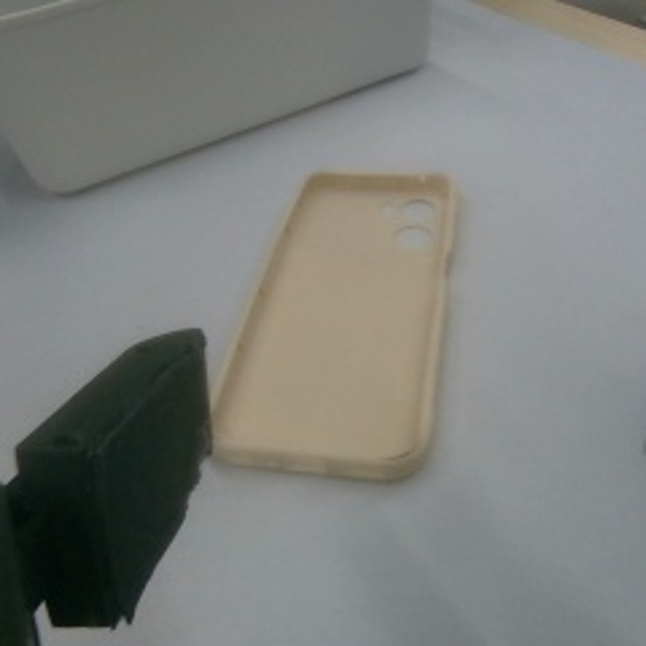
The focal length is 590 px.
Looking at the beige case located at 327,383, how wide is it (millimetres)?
about 85 mm
